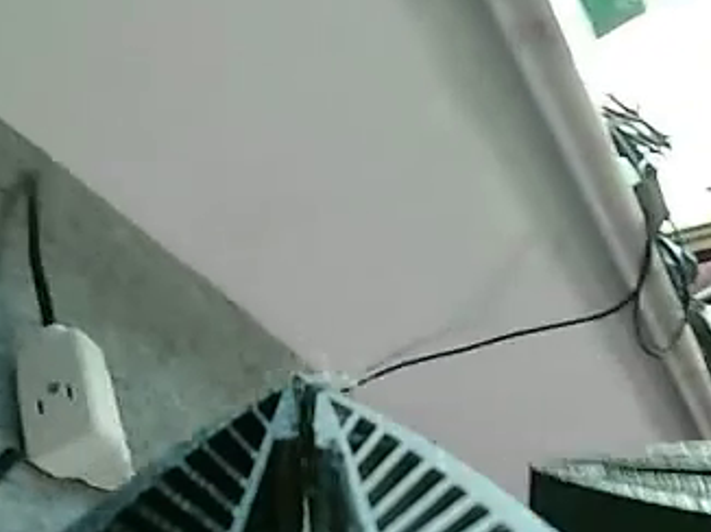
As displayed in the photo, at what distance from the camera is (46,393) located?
13.63 inches

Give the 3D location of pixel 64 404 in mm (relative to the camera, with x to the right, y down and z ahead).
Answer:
(-100, 48, 341)

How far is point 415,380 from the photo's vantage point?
744mm

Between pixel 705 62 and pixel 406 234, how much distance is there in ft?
3.170

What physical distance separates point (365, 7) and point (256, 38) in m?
0.061

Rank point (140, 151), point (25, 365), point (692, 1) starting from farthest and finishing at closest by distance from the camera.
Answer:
point (692, 1) → point (140, 151) → point (25, 365)

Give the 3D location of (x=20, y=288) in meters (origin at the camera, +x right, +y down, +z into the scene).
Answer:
(-0.138, 0.009, 0.408)

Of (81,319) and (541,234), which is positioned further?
(541,234)

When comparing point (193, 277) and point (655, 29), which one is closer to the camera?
point (193, 277)

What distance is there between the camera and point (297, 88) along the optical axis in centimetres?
53.6

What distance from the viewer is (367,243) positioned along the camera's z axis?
25.02 inches

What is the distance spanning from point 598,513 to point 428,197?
1.529 ft

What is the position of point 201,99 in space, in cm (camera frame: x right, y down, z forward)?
(-8.1, -8.8, 51.8)

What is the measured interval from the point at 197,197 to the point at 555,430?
0.437 metres

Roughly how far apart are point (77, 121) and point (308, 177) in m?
0.140

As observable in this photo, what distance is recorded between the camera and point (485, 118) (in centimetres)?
60.2

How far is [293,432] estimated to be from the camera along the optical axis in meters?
0.121

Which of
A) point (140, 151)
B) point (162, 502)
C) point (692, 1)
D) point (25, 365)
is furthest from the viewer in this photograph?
point (692, 1)

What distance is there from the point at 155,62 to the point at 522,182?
26.6cm

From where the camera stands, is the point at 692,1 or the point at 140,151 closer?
the point at 140,151

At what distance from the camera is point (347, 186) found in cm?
59.7

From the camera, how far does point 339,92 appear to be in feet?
1.800

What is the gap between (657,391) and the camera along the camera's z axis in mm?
875
